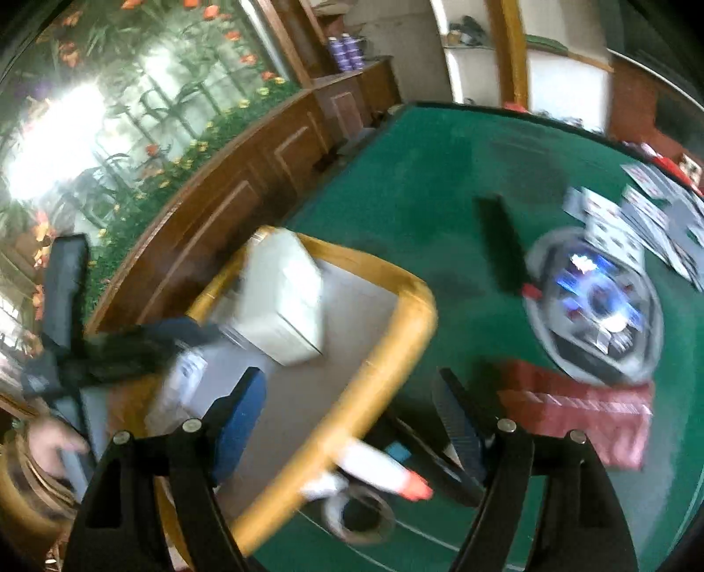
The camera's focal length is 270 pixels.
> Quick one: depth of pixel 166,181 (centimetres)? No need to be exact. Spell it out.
Seventy centimetres
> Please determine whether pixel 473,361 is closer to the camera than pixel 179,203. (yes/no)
Yes
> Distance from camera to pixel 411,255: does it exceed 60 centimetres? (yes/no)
No
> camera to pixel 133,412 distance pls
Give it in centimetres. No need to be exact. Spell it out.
Twenty-three centimetres
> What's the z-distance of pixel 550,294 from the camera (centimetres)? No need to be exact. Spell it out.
Twenty-one centimetres
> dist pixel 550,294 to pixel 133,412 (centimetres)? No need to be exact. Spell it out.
Forty-eight centimetres
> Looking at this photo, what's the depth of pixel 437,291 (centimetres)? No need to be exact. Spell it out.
Twenty-six centimetres
